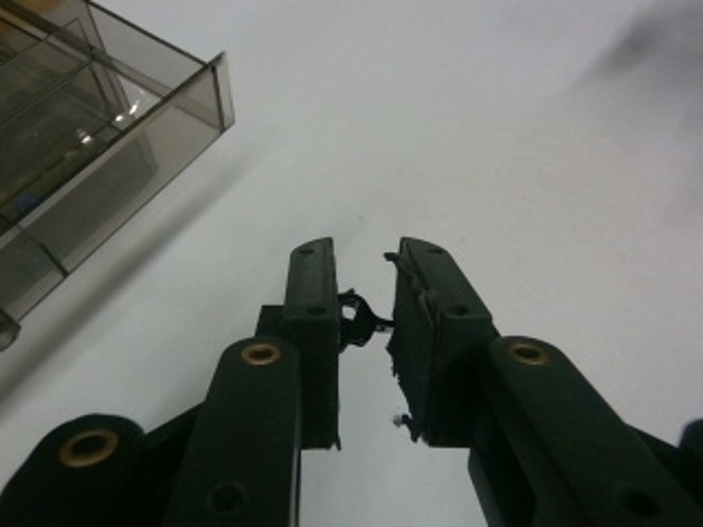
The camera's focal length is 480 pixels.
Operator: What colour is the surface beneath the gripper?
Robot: White or pale grey
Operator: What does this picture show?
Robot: A dark two-jawed gripper with ragged inner edges is held over a plain white surface, with part of a clear, smoky plastic container at the upper left.
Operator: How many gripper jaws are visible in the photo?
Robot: Two
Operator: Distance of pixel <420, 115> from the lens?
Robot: 11.1 inches
